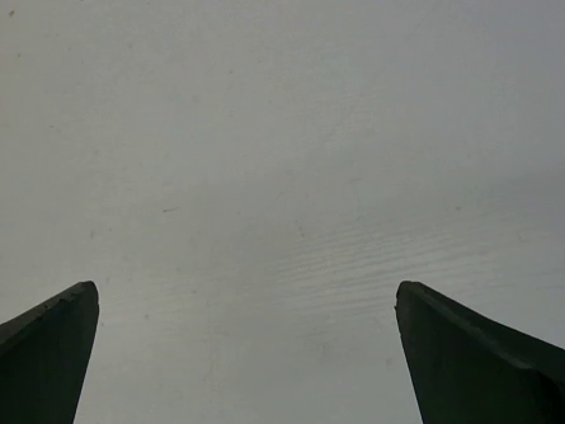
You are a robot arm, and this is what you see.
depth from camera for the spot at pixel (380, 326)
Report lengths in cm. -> 30.3
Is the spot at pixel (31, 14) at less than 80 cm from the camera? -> yes
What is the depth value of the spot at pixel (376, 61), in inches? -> 13.8
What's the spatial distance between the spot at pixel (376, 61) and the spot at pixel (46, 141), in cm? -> 25.3
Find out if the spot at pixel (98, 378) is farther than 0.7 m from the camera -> no
